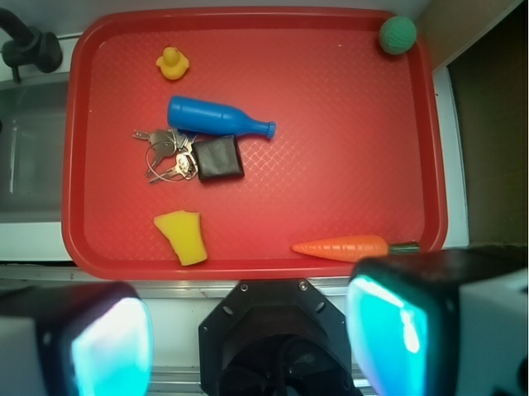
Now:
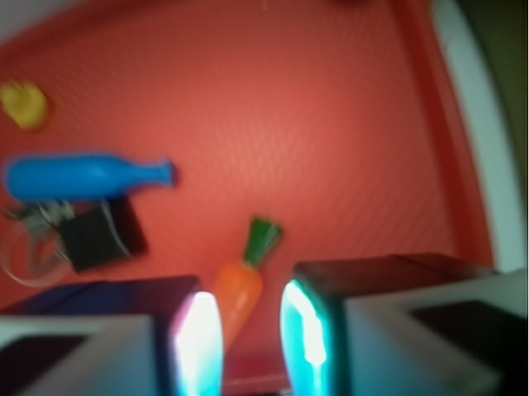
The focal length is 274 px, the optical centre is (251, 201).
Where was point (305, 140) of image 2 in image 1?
[353, 128]
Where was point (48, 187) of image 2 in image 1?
[189, 118]
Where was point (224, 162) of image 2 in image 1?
[302, 131]
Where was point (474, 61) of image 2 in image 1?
[452, 105]
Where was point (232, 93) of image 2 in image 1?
[314, 91]
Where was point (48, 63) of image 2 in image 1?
[188, 39]
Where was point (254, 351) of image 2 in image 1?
[303, 254]
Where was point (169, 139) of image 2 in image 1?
[270, 109]
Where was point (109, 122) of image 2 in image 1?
[230, 89]
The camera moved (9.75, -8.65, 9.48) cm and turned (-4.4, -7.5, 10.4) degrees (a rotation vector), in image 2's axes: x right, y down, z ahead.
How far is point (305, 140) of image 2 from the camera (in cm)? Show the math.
In image 1: (353, 128)
Lens distortion: small
Without the rotation = (353, 128) rotated by (4.4, 7.5, -10.4) degrees = (381, 78)
Shift in x = 381 - 305 = 76 px
Pixels from centre = 381 - 251 = 130 px
Depth = (focal length * move right - pixels from centre * move ahead) / shift = (274 * 9.75 - 130 * 9.48) / 76 = (2671.5 - 1232.4) / 76 = 1439.1 / 76 = 18.9 cm
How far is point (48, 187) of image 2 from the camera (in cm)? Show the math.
In image 1: (189, 118)
Lens distortion: too large to triangulate
Estimated depth ≈ 18.1 cm
